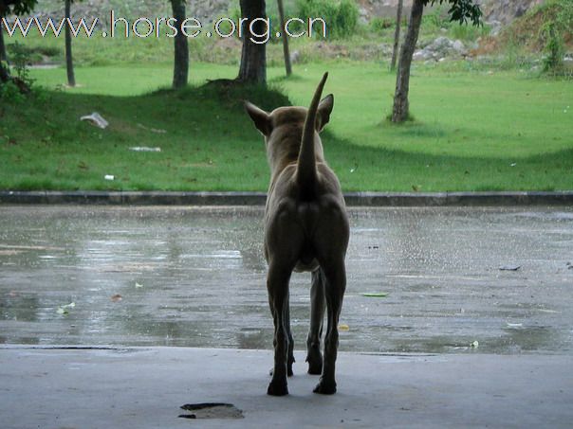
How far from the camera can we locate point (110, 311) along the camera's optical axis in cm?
962

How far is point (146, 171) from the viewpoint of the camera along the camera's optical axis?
20766mm

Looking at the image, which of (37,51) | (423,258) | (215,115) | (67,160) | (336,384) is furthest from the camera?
(37,51)

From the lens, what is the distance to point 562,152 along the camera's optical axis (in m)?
24.7

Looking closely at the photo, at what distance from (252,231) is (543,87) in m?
31.9

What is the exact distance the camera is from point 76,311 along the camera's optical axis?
9594mm

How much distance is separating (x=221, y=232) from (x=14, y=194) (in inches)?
176

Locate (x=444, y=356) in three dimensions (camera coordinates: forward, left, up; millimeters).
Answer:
(7426, -912, -821)

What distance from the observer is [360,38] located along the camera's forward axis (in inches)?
2862

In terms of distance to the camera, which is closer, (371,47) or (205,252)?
(205,252)

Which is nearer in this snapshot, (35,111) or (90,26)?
(35,111)

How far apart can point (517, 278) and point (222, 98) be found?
1821 centimetres

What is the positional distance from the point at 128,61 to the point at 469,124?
109 feet

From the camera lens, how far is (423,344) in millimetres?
8273

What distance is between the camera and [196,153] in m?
23.6

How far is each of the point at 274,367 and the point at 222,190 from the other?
483 inches

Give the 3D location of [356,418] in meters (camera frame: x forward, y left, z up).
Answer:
(5.68, -0.31, -0.90)

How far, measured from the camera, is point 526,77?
49875 millimetres

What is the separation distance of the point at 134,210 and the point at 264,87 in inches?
466

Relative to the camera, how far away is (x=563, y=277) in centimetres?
1134

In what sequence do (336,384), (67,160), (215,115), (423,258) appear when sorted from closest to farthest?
(336,384)
(423,258)
(67,160)
(215,115)

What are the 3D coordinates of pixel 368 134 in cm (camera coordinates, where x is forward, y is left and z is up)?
(2983, -190, 185)
